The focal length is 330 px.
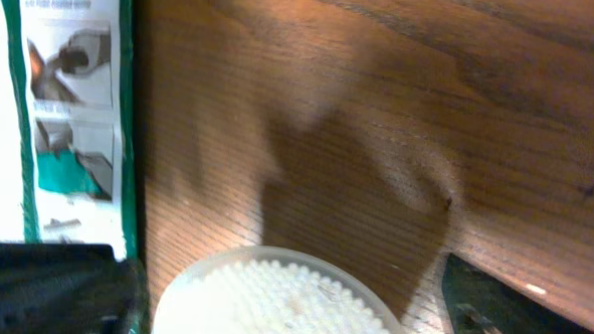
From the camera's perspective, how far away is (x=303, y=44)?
12.6cm

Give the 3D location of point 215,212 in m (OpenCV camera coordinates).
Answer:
(-0.039, 0.022, 0.155)

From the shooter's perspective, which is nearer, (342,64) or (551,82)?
(551,82)

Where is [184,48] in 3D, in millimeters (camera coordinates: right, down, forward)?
(-51, -54, 146)

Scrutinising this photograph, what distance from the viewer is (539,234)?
4.23 inches

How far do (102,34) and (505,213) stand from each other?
18.2cm

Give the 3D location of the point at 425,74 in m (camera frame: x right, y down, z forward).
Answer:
(0.044, -0.031, 0.112)

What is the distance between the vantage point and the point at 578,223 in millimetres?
103

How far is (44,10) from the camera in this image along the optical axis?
0.499 ft

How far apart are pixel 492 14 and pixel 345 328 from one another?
4.33 inches

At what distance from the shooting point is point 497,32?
10.2 centimetres

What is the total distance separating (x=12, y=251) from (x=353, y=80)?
0.14m

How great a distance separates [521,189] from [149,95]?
0.524 feet

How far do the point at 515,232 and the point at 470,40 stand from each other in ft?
0.21

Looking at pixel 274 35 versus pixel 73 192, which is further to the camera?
pixel 73 192

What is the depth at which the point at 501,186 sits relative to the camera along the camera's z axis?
0.11 metres

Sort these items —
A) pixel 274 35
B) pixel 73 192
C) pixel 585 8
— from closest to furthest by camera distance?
1. pixel 585 8
2. pixel 274 35
3. pixel 73 192

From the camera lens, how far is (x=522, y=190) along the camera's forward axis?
0.11 meters

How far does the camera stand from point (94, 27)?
0.15 m

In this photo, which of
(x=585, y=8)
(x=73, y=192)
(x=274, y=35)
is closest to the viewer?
(x=585, y=8)

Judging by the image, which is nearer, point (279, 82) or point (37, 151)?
point (279, 82)

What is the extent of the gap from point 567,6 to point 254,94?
105 millimetres

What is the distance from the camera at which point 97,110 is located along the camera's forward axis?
155 millimetres
